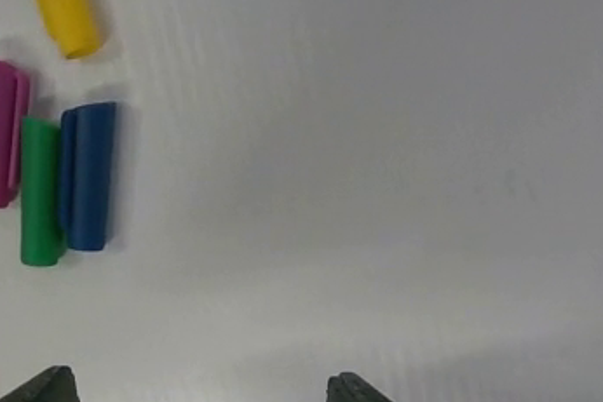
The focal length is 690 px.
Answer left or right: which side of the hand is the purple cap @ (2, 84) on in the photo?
Left.
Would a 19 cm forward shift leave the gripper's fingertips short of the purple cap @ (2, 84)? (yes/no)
No.
